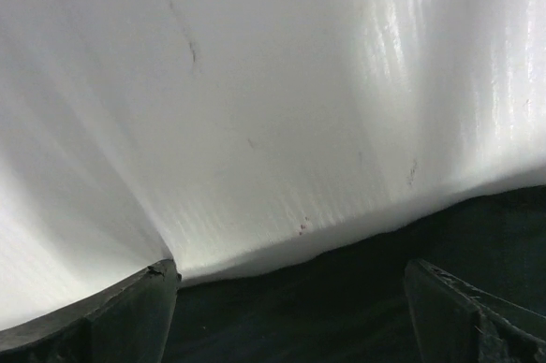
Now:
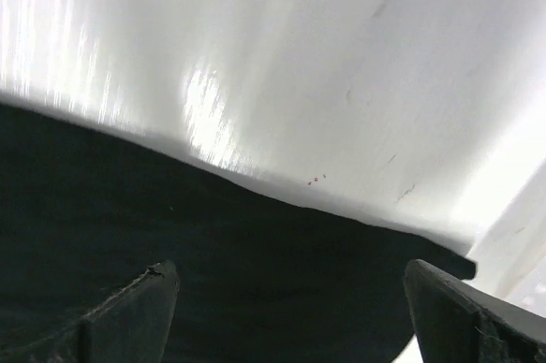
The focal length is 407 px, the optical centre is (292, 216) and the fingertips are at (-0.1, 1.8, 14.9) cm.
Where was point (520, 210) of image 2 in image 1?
out of view
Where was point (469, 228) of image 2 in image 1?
[536, 146]
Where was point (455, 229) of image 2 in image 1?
[516, 160]
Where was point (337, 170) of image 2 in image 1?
[314, 204]
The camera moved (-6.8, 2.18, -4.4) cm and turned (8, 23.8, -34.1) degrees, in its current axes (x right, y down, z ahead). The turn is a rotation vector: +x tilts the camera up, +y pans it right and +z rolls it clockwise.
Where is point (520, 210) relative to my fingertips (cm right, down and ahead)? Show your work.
In image 1: out of view, so can't triangulate
Estimated depth ≈ 18.7 cm
Right of the camera = (x − centre x) × depth / focal length = (520 − 292) × 18.7 / 407 = 10.5 cm
Down from the camera = (y − centre y) × depth / focal length = (210 − 216) × 18.7 / 407 = -0.3 cm
Offset = (right, down, depth) − fingertips = (10.5, -0.3, 18.7) − (-0.1, 1.8, 14.9) = (10.6, -2.1, 3.8) cm
Between the fingers? no
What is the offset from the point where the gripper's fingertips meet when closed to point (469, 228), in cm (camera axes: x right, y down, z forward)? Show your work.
In image 1: (536, 146)
Lens distortion: small
Without the rotation = (536, 146) rotated by (-8, -23.8, 34.1) degrees = (334, 290)
Parallax in x = 334 − 469 = -135 px
Pixels from centre = 334 − 292 = 42 px
Depth = (focal length × move right − pixels from centre × move ahead) / parallax = (407 × (-6.8) − 42 × (-4.4)) / (-135) = (-2767.6 − (-184.8)) / (-135) = -2582.8 / (-135) = 19.1 cm
Right of the camera = (x − centre x) × depth / focal length = (469 − 292) × 19.1 / 407 = 8.3 cm
Down from the camera = (y − centre y) × depth / focal length = (228 − 216) × 19.1 / 407 = 0.6 cm
Offset = (right, down, depth) − fingertips = (8.3, 0.6, 19.1) − (-0.1, 1.8, 14.9) = (8.4, -1.2, 4.2) cm
Between the fingers? no
